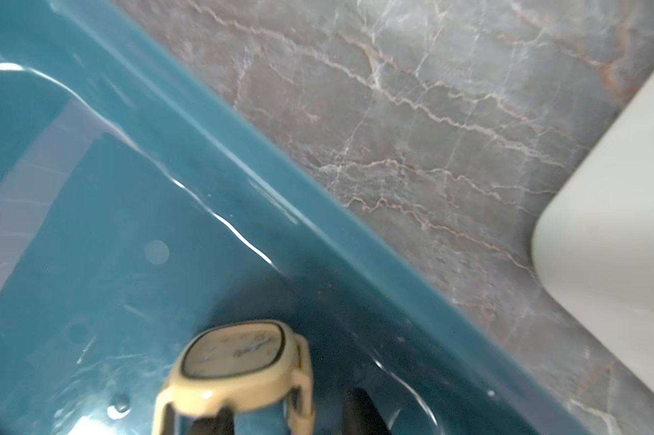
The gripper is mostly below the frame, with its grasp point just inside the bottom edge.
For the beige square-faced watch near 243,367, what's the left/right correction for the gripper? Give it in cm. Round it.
Should be 1 centimeter left.
